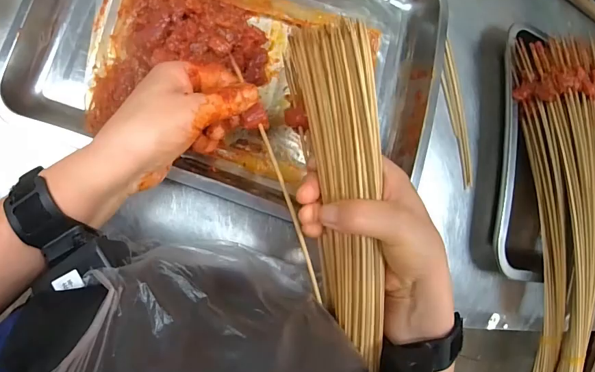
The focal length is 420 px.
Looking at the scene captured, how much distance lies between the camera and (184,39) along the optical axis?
0.336 meters

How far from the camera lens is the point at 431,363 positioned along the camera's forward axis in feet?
0.870

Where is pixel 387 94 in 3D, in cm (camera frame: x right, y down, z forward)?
(9.8, -9.2, 42.8)

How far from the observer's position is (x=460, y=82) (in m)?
0.460

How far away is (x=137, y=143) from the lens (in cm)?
23.7

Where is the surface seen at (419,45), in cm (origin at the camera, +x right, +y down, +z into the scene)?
(13.7, -14.1, 41.7)

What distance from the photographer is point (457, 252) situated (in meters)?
0.454

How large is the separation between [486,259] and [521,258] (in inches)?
2.10

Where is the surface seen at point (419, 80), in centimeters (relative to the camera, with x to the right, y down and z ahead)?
(13.0, -10.3, 41.1)

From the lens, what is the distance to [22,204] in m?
0.216

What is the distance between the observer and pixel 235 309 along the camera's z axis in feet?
0.762

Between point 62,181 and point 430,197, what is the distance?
0.379 m

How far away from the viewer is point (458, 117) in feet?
1.512

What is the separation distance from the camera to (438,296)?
291 mm

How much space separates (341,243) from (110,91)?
0.229m
